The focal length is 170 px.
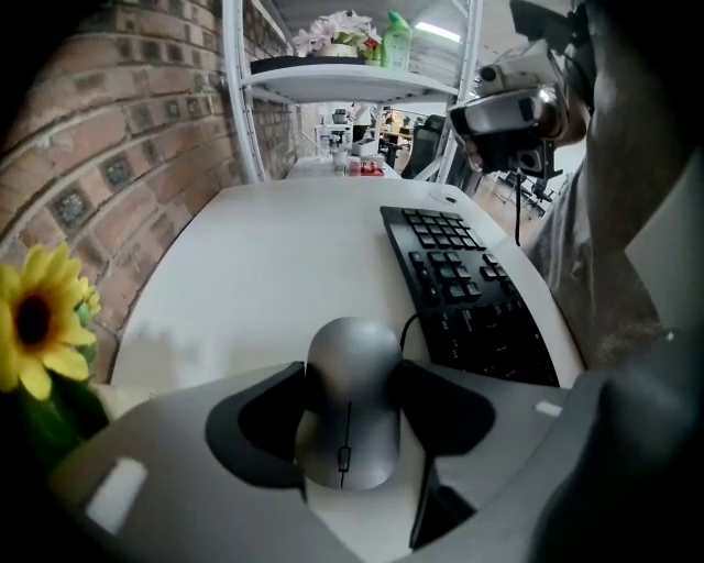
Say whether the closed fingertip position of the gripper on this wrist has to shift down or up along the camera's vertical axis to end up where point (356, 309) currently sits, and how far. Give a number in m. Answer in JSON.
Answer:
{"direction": "up", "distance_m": 0.027}

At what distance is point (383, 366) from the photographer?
8.5cm

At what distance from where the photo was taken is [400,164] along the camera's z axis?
2504mm

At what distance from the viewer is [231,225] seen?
216 mm

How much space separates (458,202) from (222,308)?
0.434 m

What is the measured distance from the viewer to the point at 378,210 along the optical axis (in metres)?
0.246

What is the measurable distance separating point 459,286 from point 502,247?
7.34 inches

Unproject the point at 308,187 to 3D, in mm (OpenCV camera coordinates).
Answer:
(-84, -183, 299)

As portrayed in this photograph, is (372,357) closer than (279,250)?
Yes

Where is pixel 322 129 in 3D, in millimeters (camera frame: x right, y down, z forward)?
(-186, -1000, 870)

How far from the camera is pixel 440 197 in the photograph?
12.07 inches

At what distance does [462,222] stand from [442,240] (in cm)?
7.4

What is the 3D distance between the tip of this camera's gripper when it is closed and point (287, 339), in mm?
59

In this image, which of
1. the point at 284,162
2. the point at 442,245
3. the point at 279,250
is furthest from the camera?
the point at 284,162

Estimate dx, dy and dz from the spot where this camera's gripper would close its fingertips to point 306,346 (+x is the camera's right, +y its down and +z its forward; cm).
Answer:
(-4.2, -0.2, 0.9)

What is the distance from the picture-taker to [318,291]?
150mm

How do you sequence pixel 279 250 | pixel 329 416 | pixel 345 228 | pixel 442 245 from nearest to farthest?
pixel 329 416, pixel 442 245, pixel 279 250, pixel 345 228

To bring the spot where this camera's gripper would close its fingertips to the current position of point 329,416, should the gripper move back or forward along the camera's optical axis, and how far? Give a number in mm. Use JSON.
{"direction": "back", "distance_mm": 39}

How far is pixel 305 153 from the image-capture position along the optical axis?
1.063 meters

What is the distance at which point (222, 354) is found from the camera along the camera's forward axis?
109mm

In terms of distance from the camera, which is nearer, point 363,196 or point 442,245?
point 442,245

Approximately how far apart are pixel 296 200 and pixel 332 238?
0.127 metres

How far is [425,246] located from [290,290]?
0.454 feet

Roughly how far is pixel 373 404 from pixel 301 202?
0.923 ft

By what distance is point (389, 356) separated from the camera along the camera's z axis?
0.296 feet

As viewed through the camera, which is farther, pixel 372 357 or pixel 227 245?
pixel 227 245

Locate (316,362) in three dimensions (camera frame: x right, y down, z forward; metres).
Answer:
(-0.020, 0.049, 0.090)
